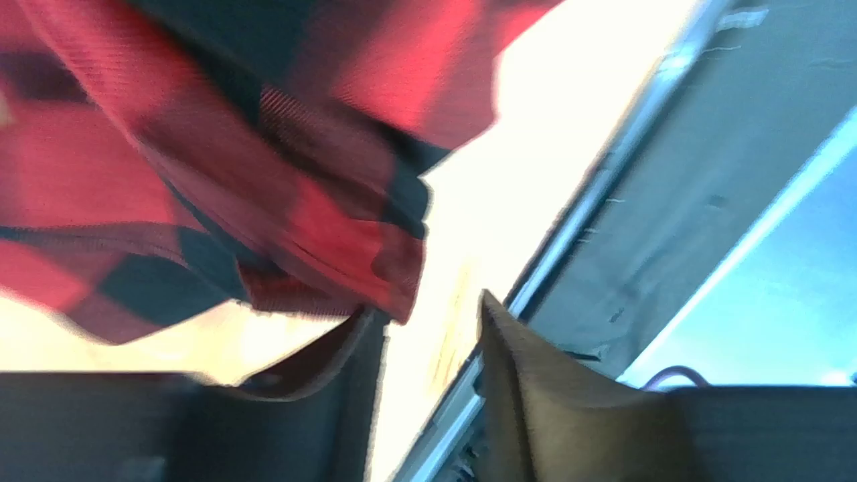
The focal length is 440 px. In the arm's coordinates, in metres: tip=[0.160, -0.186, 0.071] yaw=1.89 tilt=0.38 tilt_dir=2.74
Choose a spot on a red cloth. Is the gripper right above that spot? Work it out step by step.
Red cloth: at (201, 150)
Spot straight below the gripper: (398, 211)
Gap right in the image: about -0.063 m
Gap up in the image: about 0.052 m
Image right, in the arm's axes = (cos(yaw), sin(yaw)) = (cos(1.89), sin(1.89)) = (-0.314, 0.949)
Image up, in the arm's axes = (-sin(yaw), cos(yaw)) = (-0.949, -0.314)
Move = gap right * image right + gap up * image up = -0.063 * (-0.314, 0.949) + 0.052 * (-0.949, -0.314) = (-0.030, -0.076) m
Goal = tip + move = (0.160, -0.186) + (-0.030, -0.076) = (0.130, -0.262) m
Length of the move = sqrt((-0.030)^2 + (-0.076)^2) = 0.082 m
Lined up (within 0.02 m)? 0.082 >= 0.02, so no
